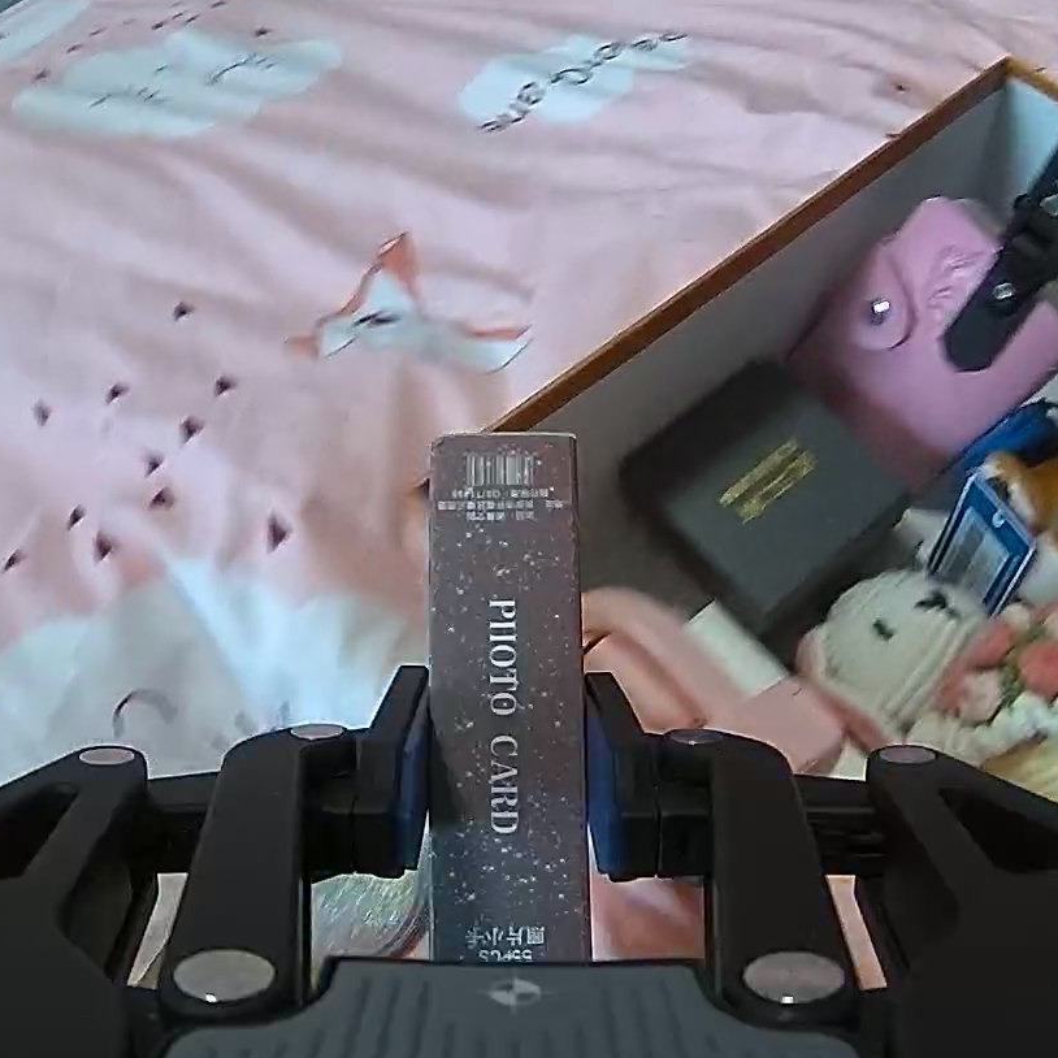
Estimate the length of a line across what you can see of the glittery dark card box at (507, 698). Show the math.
Actual size: about 2.2 cm
Opposite edges: (428, 700), (584, 697)
Size in the image = sqrt((584 - 428)^2 + (700 - 697)^2) = 156 px
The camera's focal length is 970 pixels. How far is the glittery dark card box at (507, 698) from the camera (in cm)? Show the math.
Distance from the camera = focal length * actual size / size in the image = 970 * 2.2 / 156 = 13.7 cm
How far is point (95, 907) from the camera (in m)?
0.07
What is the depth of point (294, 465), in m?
0.38
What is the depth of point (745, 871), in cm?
7.5
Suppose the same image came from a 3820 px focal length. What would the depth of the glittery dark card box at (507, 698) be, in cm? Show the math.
Distance from the camera = focal length * actual size / size in the image = 3820 * 2.2 / 156 = 53.9 cm
